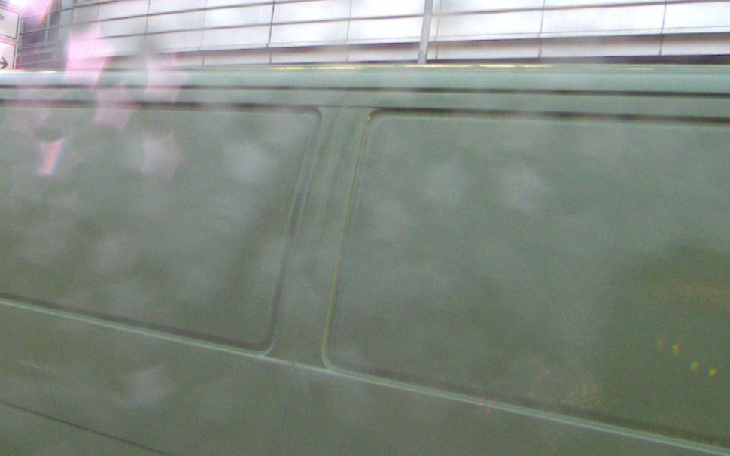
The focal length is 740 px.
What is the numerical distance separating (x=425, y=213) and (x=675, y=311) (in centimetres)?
42

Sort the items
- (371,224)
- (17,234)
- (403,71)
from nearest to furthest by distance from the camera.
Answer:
(371,224), (403,71), (17,234)

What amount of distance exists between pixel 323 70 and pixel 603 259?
75 centimetres

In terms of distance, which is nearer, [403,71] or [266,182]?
[266,182]

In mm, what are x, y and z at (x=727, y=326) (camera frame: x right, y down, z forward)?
(564, 152, 1314)

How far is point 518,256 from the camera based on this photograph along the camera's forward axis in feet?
4.24

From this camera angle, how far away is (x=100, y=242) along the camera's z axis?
172 centimetres

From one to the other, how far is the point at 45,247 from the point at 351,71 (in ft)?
2.64

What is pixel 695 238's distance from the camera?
1.26 meters

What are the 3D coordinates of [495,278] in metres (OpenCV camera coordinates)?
(0.21, 0.08, 1.28)

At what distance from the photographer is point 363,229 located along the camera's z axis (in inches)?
54.4

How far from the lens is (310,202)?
1.42 m

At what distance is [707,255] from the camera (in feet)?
4.09

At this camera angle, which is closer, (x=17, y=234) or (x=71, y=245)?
(x=71, y=245)

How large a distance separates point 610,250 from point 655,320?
12 cm

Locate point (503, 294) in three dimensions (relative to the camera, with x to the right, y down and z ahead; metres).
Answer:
(0.24, 0.11, 1.39)

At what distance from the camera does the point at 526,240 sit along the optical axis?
1.28 metres

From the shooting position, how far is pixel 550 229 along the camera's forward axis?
144 cm

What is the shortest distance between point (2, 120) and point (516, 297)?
143 cm

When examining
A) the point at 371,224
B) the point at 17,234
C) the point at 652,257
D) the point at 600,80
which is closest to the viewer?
the point at 652,257

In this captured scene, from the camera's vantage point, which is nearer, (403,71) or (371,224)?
(371,224)

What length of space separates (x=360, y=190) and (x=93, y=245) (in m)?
0.59

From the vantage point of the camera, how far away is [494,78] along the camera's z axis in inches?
58.7
